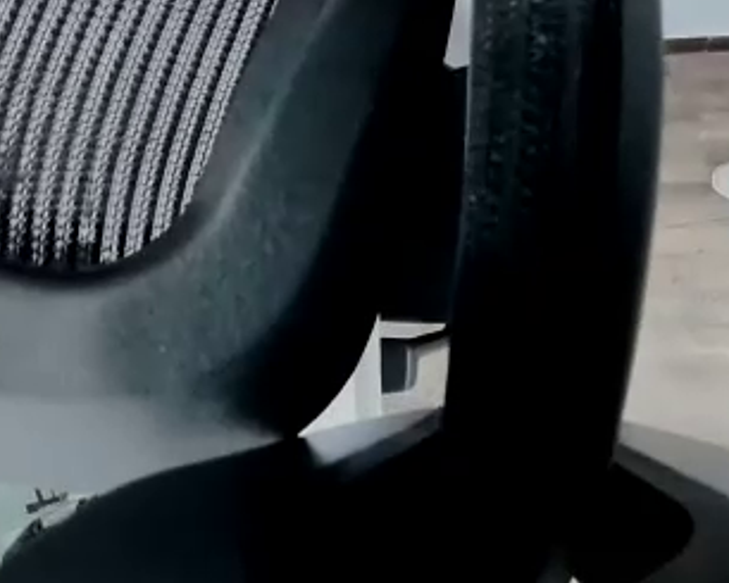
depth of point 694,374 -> About 63.2 centimetres
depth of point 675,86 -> About 58.6 centimetres
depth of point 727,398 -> About 57.6 centimetres
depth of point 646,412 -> About 71.7 centimetres
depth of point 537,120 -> About 5.8 centimetres
